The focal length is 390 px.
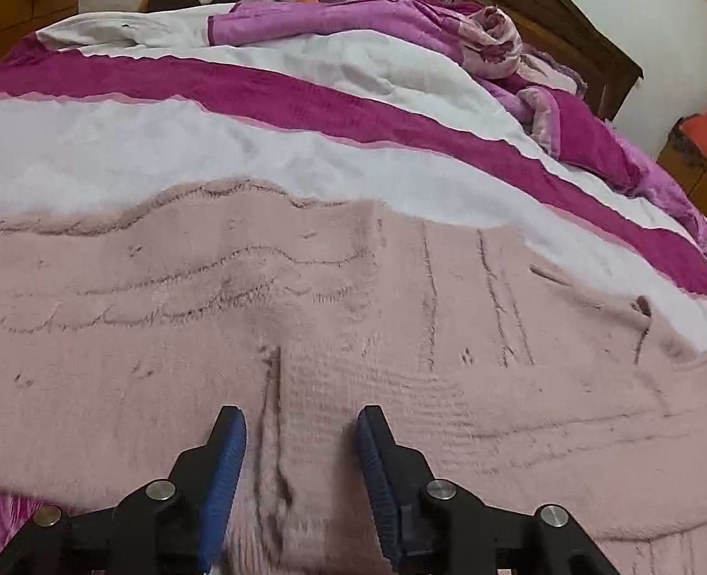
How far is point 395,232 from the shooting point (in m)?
0.22

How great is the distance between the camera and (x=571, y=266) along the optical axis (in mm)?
300

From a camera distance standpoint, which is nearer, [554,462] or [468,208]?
[554,462]

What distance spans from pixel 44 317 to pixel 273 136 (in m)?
0.22

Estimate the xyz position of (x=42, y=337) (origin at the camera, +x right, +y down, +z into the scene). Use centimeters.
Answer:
(-12.2, 1.8, 11.6)

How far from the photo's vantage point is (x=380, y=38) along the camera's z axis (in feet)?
1.58

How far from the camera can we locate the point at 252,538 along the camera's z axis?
93mm

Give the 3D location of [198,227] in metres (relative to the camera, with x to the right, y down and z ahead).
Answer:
(-0.068, -0.028, 0.162)

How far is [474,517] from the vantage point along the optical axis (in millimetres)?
68

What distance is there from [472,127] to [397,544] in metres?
0.54

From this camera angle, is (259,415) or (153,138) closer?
(259,415)

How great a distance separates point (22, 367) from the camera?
0.10 m

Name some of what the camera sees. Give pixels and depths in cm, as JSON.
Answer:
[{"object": "pale pink knitted cardigan", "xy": [427, 335], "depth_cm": 17.8}, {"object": "ribbed sleeve cuff", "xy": [319, 461], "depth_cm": 11.6}]

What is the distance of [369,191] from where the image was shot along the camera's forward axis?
25.2cm

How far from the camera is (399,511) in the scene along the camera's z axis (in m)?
0.07

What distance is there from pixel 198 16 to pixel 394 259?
1.856 ft

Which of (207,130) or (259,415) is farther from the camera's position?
(207,130)

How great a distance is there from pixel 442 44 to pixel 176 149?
21.30 inches
